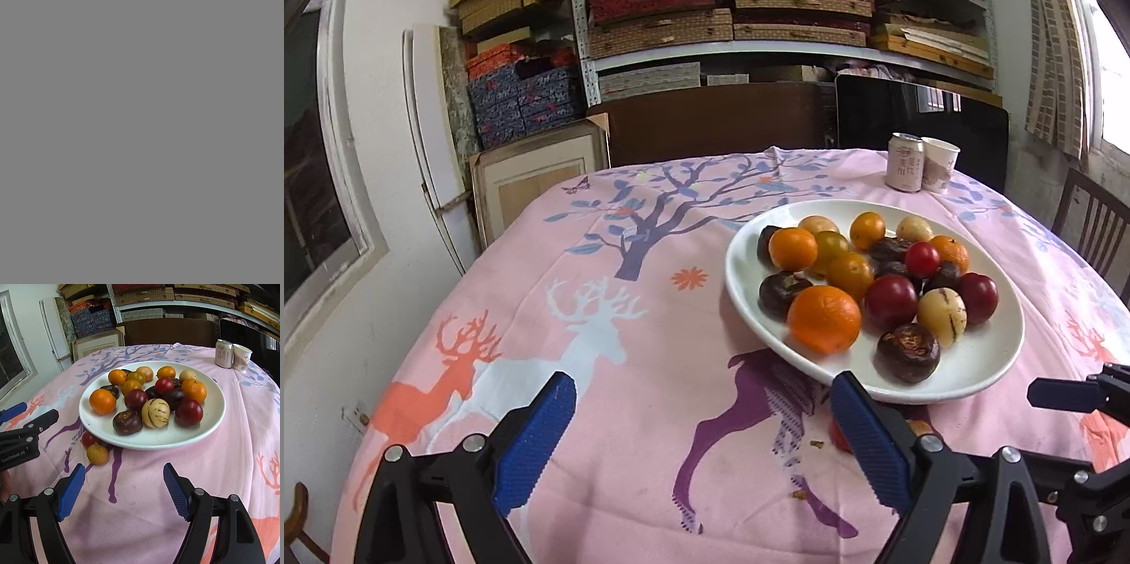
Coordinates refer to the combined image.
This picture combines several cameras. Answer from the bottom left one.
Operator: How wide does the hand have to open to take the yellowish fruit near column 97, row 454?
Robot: 2.9 centimetres
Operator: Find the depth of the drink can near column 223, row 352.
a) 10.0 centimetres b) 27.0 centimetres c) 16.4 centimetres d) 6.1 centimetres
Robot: b
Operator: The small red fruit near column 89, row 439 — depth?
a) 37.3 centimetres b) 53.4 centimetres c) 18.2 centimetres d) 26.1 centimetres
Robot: c
